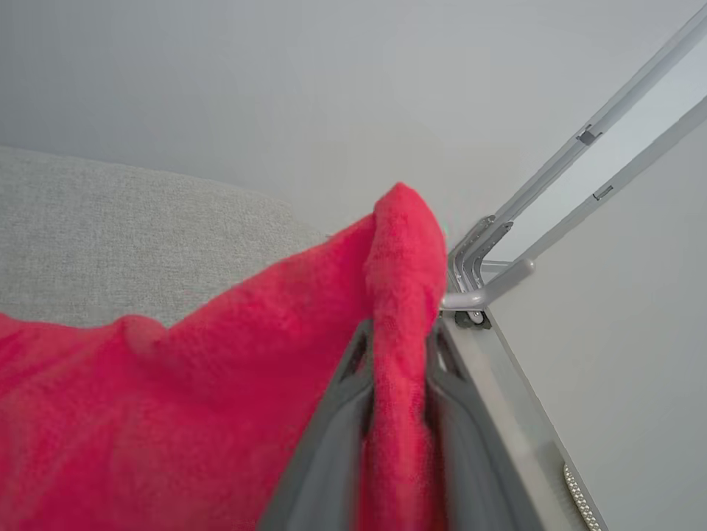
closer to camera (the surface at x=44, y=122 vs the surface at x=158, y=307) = the surface at x=158, y=307
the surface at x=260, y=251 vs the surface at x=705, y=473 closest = the surface at x=260, y=251
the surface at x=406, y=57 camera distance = 0.521 metres
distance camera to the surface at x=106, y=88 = 0.478 metres
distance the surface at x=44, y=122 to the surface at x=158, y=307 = 0.429 metres
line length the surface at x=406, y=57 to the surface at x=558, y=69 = 0.268 metres
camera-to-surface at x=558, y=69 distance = 0.578 metres
